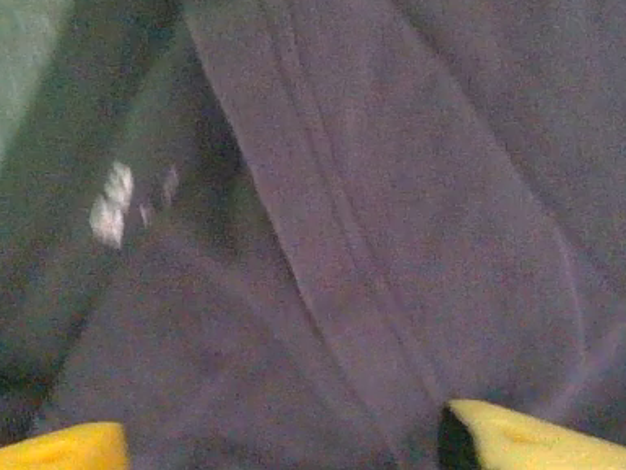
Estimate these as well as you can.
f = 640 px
In this image, the depth of the shirt at (410, 132) is roughly 19.1 cm.
Measured from the camera, the spot at pixel (275, 443) is 20.5 cm away.
Looking through the camera, the spot at pixel (345, 72) is about 18.6 cm away.
Taking depth into account, the spot at pixel (165, 365) and the spot at pixel (365, 436) are 6.7 cm apart.
Looking through the camera, the spot at pixel (233, 418) is about 20.3 cm away.
The range from the camera to the spot at pixel (365, 436) is 20.7 cm.
